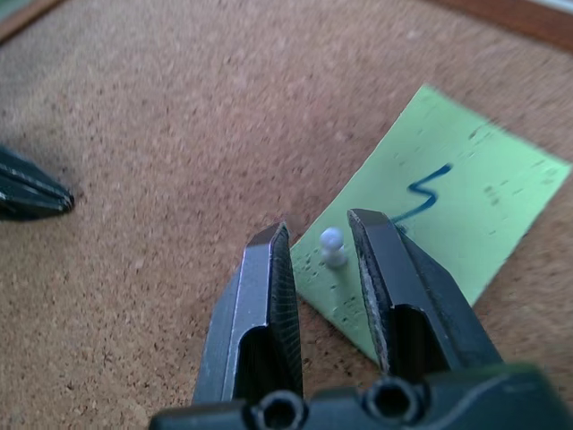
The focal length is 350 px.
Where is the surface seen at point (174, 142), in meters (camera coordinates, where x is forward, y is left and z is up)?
(0.150, 0.046, 0.031)

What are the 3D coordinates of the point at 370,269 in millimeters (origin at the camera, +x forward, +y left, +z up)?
(77, -19, -12)

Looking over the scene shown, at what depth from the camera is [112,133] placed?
0.158 metres

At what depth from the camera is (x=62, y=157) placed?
0.511 ft

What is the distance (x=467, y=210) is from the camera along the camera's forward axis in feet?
0.396

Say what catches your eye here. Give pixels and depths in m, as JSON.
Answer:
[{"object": "small pale pushpin", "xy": [330, 244], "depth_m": 0.116}, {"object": "green note", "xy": [431, 233], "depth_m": 0.119}]

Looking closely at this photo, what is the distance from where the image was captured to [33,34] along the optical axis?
0.199 metres

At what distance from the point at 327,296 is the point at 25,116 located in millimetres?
168

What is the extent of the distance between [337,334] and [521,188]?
0.081m

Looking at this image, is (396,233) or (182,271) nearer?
(396,233)

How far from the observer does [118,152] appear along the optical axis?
152 mm

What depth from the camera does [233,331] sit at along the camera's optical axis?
65 millimetres

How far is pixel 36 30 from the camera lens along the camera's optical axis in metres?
0.200

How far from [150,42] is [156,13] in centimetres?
2.4

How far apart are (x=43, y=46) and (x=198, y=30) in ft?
0.293

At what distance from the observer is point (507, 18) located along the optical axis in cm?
15.7

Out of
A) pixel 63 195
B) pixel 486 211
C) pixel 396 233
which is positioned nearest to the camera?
pixel 396 233

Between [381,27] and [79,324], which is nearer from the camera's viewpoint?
[79,324]
